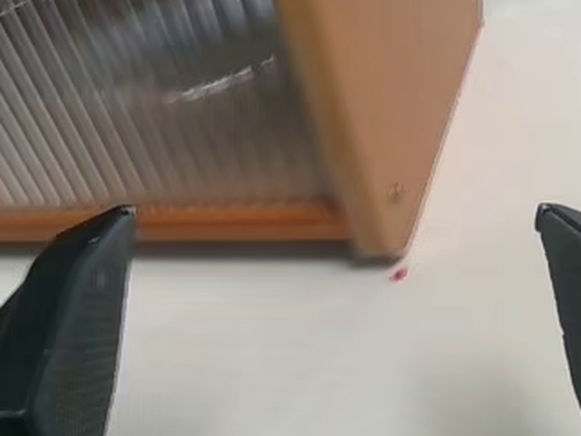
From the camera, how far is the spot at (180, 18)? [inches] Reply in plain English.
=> Along the camera's viewing axis, the spot at (180, 18) is 6.8 in out.
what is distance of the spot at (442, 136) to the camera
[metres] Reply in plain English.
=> The spot at (442, 136) appears at a camera distance of 0.233 m.
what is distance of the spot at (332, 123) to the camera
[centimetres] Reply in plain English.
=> The spot at (332, 123) sits 17.0 cm from the camera.
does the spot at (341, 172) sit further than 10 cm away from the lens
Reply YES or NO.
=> YES
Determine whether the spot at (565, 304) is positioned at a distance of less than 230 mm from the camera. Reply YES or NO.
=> YES
